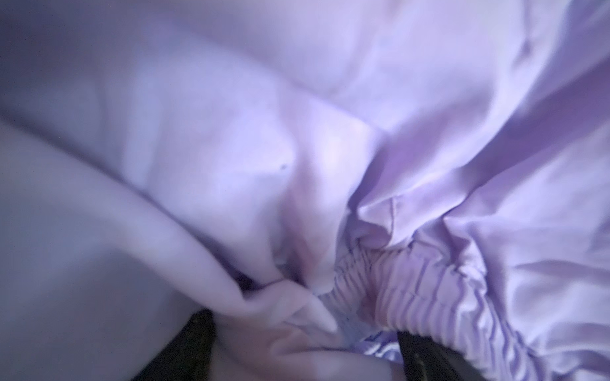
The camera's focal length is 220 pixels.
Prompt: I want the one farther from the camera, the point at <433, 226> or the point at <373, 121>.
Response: the point at <433, 226>

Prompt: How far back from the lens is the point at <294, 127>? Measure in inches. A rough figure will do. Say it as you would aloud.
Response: two inches

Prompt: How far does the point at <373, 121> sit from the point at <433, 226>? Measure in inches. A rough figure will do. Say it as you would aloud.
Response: two inches

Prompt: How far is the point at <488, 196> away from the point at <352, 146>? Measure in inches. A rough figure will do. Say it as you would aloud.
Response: two inches

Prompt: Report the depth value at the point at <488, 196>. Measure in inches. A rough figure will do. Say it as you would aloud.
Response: three inches

